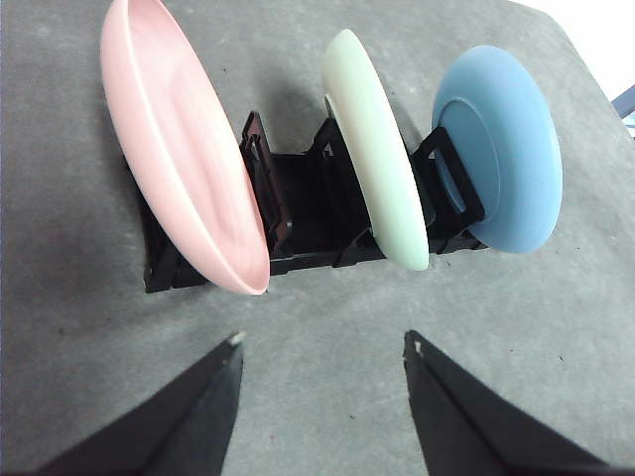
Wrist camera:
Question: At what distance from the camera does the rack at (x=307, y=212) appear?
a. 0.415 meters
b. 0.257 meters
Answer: a

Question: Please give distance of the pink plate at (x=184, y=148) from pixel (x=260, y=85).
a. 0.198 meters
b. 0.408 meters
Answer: a

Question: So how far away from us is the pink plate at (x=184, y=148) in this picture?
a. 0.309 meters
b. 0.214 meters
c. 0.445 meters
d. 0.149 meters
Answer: a

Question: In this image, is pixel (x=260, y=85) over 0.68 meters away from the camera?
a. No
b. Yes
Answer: a

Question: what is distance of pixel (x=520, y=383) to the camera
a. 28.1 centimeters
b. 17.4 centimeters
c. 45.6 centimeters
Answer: c

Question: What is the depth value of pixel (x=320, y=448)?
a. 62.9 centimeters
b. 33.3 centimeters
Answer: b

